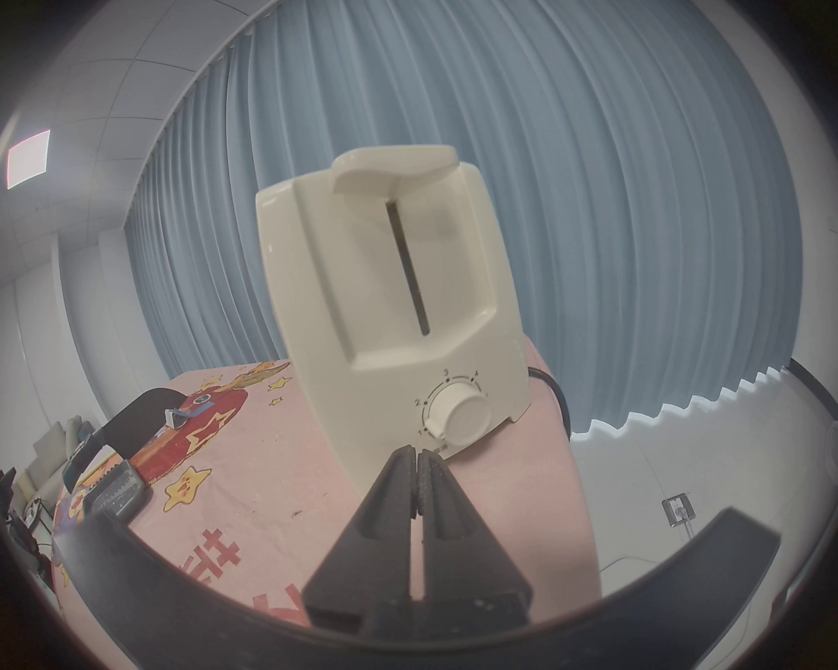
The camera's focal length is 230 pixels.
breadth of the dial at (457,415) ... 31 mm
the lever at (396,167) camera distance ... 76 mm
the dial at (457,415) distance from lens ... 101 mm
